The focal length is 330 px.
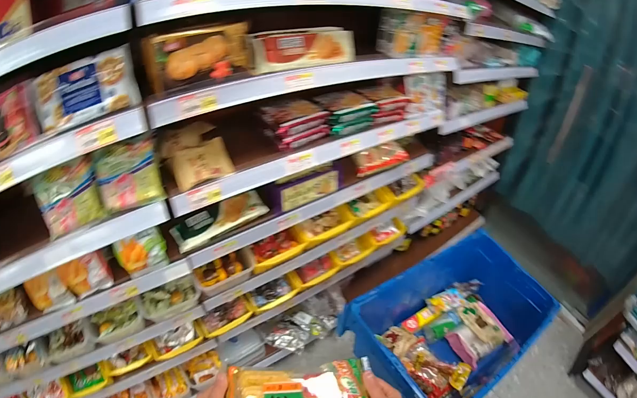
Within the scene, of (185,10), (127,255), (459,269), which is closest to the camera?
(185,10)

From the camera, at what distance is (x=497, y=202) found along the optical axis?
6.052ft

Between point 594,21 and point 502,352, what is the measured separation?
5.207ft

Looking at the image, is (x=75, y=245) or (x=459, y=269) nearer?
(x=75, y=245)

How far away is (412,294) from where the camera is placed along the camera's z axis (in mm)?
986

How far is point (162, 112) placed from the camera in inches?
18.80

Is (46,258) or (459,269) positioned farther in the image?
(459,269)

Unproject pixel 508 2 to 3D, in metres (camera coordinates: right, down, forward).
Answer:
(0.776, -0.812, 0.991)

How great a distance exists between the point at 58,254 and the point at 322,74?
0.64 meters

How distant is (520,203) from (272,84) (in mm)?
1730

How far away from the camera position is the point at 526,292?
0.88 meters

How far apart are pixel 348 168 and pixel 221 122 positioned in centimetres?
37.6

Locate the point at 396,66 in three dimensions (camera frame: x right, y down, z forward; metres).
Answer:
(0.198, -0.338, 0.765)

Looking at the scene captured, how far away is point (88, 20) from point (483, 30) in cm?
107.9

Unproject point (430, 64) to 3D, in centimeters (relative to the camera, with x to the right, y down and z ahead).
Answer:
(31.4, -38.1, 82.7)

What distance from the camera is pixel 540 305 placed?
2.692 feet

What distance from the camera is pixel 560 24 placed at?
1.12m

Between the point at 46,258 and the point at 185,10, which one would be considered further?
the point at 46,258

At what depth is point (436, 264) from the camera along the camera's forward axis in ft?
3.18

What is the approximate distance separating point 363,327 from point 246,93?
58.9 cm

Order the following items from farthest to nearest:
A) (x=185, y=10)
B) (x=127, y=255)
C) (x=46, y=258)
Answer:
(x=127, y=255) > (x=46, y=258) > (x=185, y=10)

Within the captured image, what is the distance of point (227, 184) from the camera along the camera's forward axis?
656 millimetres

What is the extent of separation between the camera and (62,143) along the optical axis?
39.1cm
